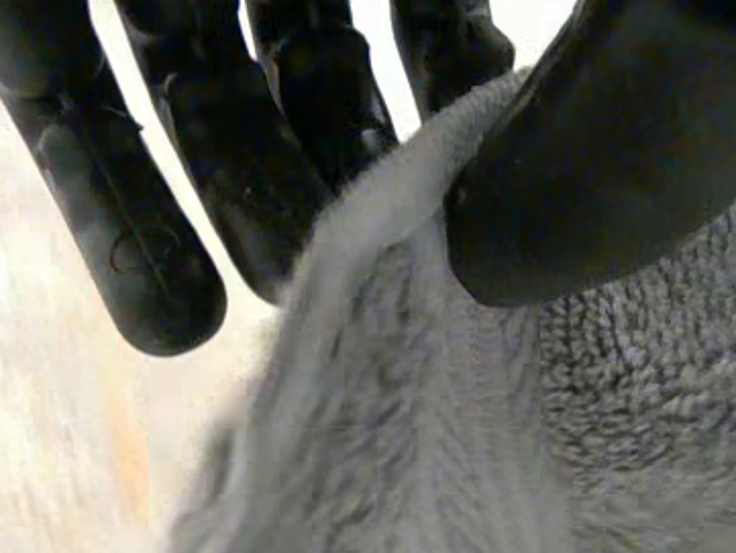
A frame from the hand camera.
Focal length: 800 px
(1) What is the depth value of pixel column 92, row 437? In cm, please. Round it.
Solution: 54 cm.
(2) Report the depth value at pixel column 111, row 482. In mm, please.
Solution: 529 mm.
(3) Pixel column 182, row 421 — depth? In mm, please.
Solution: Approximately 541 mm.
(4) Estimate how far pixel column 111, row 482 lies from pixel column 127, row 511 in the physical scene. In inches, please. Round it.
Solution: Just about 1 in.
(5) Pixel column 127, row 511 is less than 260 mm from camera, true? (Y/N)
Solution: N
